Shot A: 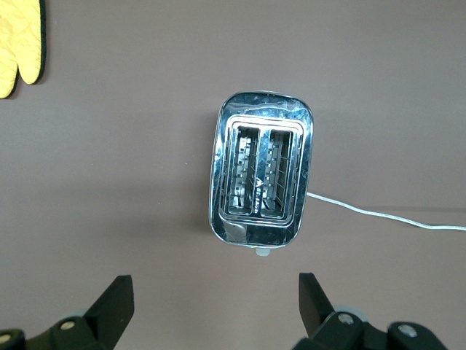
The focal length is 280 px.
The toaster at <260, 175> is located 0.30 m from the end effector's fingertips.
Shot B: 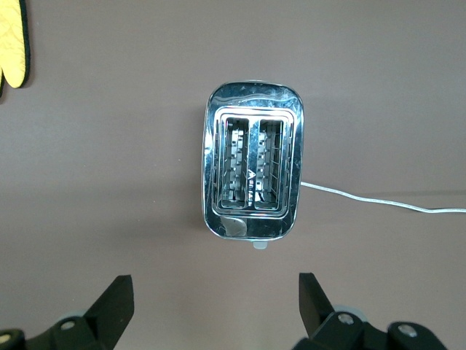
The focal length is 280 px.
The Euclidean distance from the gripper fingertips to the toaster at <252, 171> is 0.29 m.
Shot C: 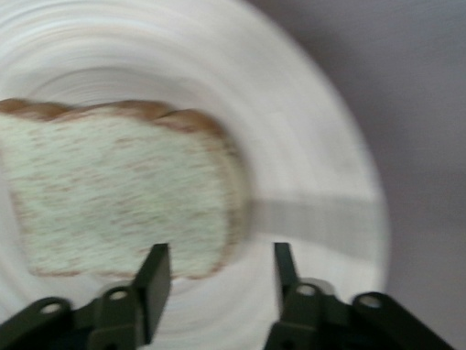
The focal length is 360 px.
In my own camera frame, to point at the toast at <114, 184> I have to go up.
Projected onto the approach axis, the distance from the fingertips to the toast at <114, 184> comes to 0.04 m.
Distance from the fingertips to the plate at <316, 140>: 0.07 m.
